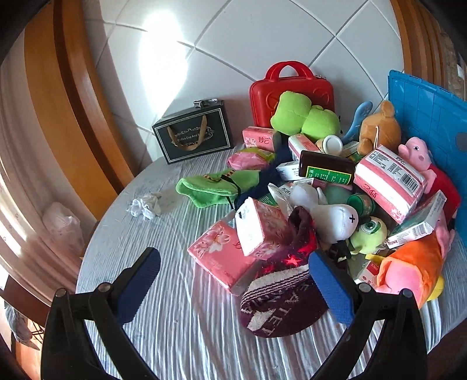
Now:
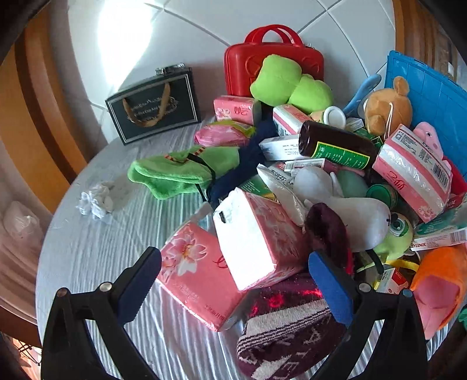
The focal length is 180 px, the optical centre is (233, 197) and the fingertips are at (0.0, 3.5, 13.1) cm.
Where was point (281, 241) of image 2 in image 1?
[271, 227]
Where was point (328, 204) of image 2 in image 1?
[305, 207]
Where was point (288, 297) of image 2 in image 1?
[277, 265]
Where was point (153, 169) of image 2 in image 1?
[196, 185]
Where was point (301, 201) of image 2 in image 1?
[292, 207]
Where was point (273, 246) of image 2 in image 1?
[264, 228]
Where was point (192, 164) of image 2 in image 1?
[224, 182]
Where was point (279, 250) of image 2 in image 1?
[268, 230]
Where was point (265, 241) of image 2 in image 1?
[260, 226]
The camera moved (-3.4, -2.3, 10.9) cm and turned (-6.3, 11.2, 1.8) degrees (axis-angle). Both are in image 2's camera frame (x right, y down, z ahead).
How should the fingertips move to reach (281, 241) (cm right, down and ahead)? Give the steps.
In image 1: (271, 227)
Lens distortion: small
Without the rotation = (271, 227) rotated by (6.3, -11.2, -1.8) degrees = (236, 206)
Shift in x = 236 − 281 = -45 px
Pixels from centre = 236 − 233 = 3 px
Depth = (focal length × move right − pixels from centre × move ahead) ÷ shift = (180 × (-3.4) − 3 × 10.9) ÷ (-45) = (-612 − 32.7) ÷ (-45) = -644.7 ÷ (-45) = 14.3 cm
Right of the camera ≈ 4.0 cm
Down from the camera ≈ 3.6 cm
From the fingertips = (right, down, depth) − fingertips = (4.0, 3.6, 14.3) − (0.0, 3.5, 13.1) = (4.0, 0.1, 1.2) cm
Would closing now pinch that exact spot? maybe
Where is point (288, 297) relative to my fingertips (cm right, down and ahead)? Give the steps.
In image 1: (277, 265)
Lens distortion: too large to triangulate
Depth by eye ≈ 13.7 cm
Right of the camera ≈ 4.9 cm
Down from the camera ≈ 8.8 cm
From the fingertips = (right, down, depth) − fingertips = (4.9, 8.8, 13.7) − (0.0, 3.5, 13.1) = (4.9, 5.3, 0.6) cm
Would closing now pinch that exact spot? no
